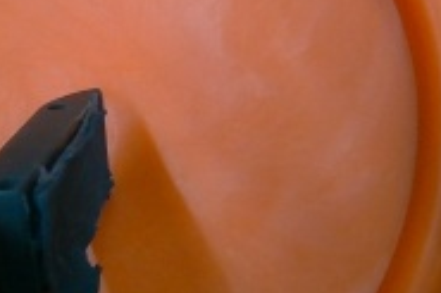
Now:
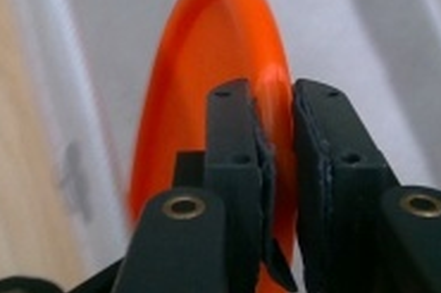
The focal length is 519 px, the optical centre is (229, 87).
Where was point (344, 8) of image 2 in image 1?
out of view
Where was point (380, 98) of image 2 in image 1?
out of view
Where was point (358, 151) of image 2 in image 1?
on the gripper
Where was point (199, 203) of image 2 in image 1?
on the gripper
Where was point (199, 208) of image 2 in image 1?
on the gripper
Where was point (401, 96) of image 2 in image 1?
out of view
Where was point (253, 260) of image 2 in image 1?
on the gripper
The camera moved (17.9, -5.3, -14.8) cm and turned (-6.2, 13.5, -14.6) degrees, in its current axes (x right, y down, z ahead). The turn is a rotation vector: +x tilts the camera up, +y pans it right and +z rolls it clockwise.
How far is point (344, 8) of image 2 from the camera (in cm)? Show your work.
Match in image 1: out of view, so can't triangulate
Depth by eye ≈ 36.0 cm
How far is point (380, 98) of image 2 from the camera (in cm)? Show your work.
Match in image 1: out of view, so can't triangulate
Depth by eye ≈ 34.9 cm
